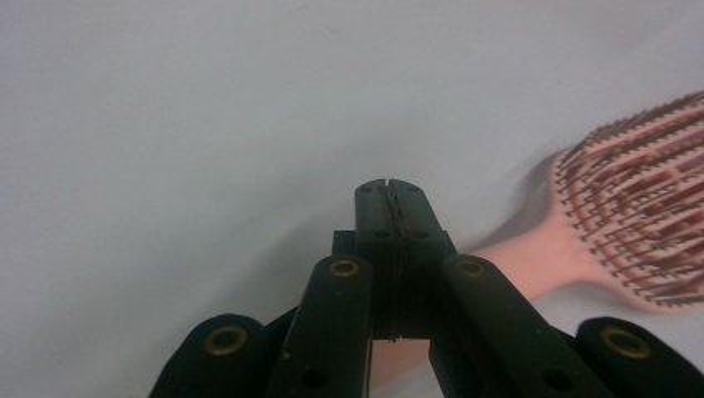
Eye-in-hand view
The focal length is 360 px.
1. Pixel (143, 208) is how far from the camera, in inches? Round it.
6 inches.
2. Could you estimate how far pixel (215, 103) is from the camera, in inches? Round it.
Pixel (215, 103) sits about 7 inches away.
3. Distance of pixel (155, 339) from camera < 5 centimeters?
No
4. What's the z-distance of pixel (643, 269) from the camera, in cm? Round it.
Approximately 12 centimeters.
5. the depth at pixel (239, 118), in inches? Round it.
Its depth is about 6 inches.
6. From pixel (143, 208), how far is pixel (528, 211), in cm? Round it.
approx 16 centimeters
